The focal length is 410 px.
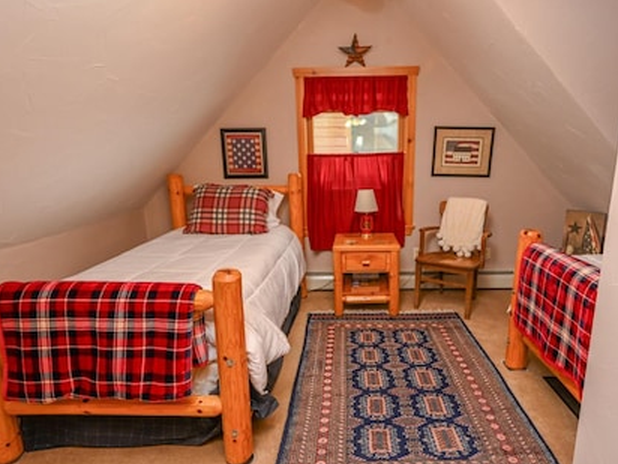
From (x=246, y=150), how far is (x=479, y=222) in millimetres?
2008

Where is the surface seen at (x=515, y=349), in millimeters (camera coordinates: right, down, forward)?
(1212, 686, 2285)

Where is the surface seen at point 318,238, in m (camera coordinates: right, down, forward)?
(0.10, 0.06, 3.62)

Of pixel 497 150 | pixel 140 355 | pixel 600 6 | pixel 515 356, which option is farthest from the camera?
pixel 497 150

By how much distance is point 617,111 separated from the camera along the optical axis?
2.07m

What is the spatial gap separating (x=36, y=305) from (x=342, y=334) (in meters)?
1.78

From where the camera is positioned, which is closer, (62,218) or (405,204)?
(62,218)

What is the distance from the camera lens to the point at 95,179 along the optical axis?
2478 millimetres

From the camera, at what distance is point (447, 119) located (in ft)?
11.0

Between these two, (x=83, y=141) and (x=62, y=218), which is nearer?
(x=83, y=141)

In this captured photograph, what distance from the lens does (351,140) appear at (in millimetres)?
3518

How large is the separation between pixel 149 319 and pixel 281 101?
7.80ft

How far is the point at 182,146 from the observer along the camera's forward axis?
3.28 meters

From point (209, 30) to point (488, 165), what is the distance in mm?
2371

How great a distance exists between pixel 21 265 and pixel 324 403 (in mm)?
1854

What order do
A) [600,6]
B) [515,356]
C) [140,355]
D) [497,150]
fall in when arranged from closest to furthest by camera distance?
1. [140,355]
2. [600,6]
3. [515,356]
4. [497,150]

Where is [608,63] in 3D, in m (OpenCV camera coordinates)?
(1.53, -0.86, 1.99)

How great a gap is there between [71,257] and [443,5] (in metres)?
2.89

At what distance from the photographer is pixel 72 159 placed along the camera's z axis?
211 cm

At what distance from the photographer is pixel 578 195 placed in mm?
3049

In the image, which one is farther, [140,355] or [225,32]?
[225,32]

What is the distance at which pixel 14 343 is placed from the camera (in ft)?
5.41

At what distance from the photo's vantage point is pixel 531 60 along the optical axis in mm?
2173
